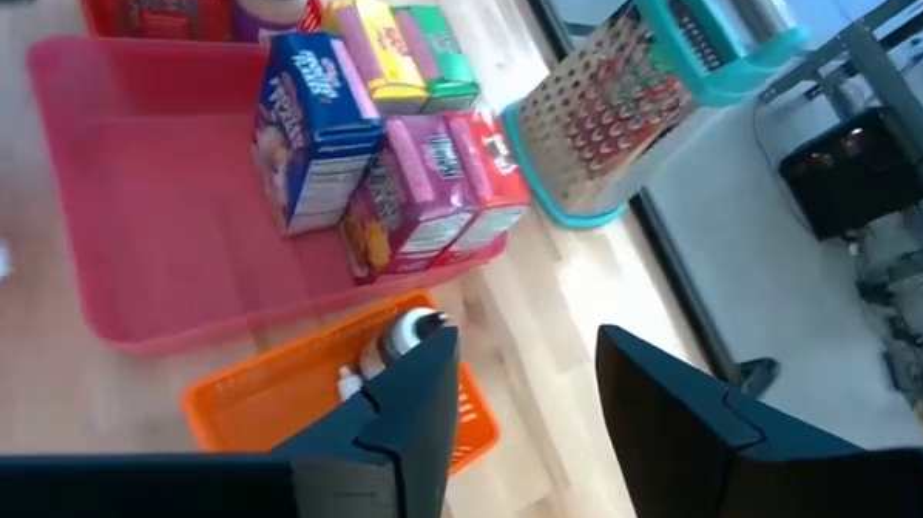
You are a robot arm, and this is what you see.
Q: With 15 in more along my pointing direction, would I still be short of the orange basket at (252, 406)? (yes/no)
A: no
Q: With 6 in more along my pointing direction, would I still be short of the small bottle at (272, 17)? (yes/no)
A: yes
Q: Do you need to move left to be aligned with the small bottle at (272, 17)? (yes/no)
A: yes
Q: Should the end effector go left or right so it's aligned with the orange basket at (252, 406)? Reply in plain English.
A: Compared with the jaws, the orange basket at (252, 406) is off to the left.
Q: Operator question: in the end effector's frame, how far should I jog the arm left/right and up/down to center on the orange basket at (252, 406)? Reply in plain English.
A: To line the gripper up with the orange basket at (252, 406) in its own frame, it should move 6.3 in to the left and 5.3 in down.
